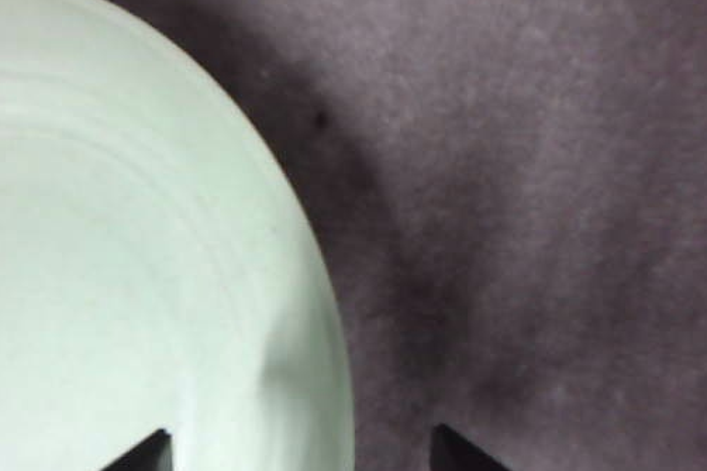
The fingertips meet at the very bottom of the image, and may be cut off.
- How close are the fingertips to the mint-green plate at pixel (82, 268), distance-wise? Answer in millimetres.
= 76
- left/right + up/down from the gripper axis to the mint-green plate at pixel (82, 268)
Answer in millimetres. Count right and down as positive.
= (-55, -21)
